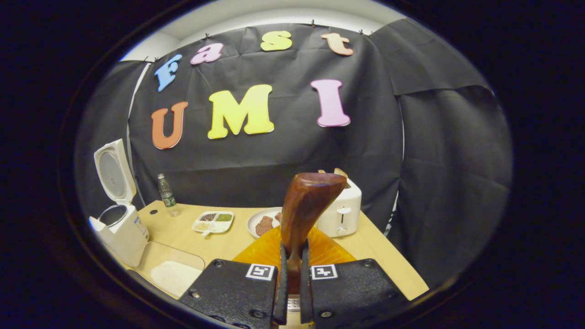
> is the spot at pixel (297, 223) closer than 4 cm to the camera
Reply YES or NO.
NO
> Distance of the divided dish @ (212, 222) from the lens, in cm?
46
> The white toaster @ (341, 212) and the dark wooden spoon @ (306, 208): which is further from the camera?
white toaster
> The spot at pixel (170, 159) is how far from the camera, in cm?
62
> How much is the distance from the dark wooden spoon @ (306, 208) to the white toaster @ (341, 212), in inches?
12
